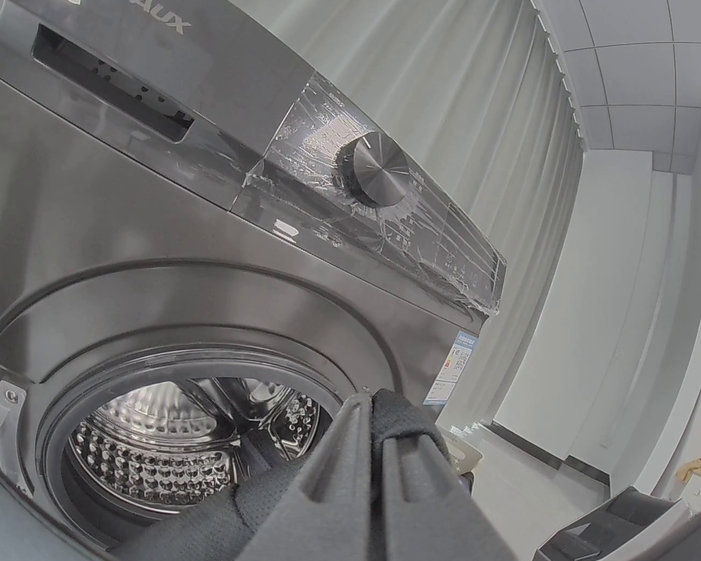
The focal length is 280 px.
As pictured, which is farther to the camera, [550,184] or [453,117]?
[550,184]

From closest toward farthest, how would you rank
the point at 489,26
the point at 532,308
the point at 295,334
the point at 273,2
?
the point at 295,334, the point at 273,2, the point at 489,26, the point at 532,308

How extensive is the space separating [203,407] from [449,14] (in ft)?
5.02

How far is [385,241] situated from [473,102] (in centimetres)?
117.6

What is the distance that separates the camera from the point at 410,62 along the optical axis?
2.556ft

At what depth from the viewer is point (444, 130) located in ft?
3.11

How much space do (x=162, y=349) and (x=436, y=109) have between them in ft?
3.58

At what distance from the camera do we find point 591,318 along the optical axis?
5.926 feet

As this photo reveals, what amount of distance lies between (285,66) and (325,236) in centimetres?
12.6

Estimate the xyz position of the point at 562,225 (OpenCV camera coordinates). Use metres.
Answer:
(1.841, -0.443, 2.012)

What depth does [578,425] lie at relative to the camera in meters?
1.64

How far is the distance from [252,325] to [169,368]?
0.07 m

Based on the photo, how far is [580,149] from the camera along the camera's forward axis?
6.756ft

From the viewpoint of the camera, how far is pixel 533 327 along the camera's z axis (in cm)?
209.6

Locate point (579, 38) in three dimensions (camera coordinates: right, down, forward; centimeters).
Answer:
(161.1, -166.3, 113.0)

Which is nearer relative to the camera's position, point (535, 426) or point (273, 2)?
point (273, 2)

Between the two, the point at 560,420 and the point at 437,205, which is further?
the point at 560,420

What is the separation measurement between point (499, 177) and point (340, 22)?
3.414 feet

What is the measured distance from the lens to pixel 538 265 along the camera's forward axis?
1842 mm

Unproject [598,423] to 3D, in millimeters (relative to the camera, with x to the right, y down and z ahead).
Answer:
(1864, 1175, 1563)

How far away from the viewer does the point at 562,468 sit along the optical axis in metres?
1.59

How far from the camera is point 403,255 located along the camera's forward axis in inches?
9.87

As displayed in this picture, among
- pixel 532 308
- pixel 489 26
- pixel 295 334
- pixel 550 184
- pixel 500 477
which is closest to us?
pixel 295 334
